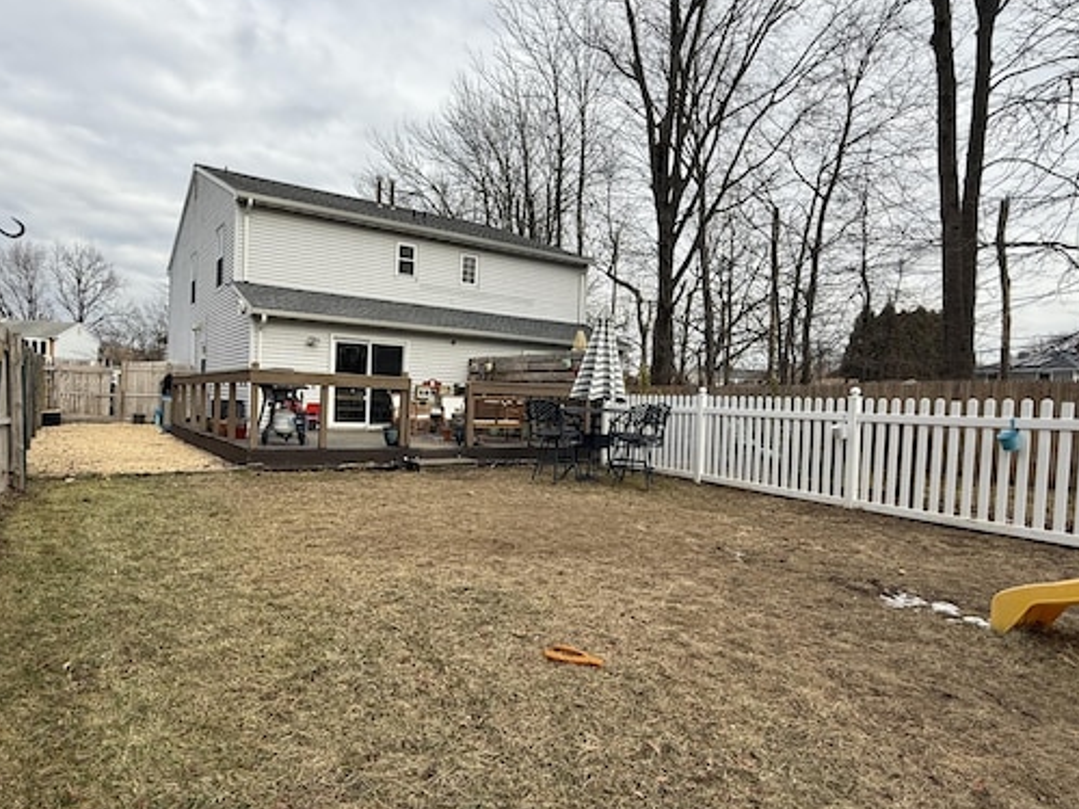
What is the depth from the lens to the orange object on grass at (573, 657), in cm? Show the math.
Opposite edges: (543, 654), (604, 662)
True size across the view ≈ 28.0 cm
Size in the image = sqrt((604 - 543)^2 + (662 - 654)^2) = 62 px
Focal length ≈ 640 px
Distance = focal length * true size / size in the image = 640 * 28.0 / 62 = 289.0 cm
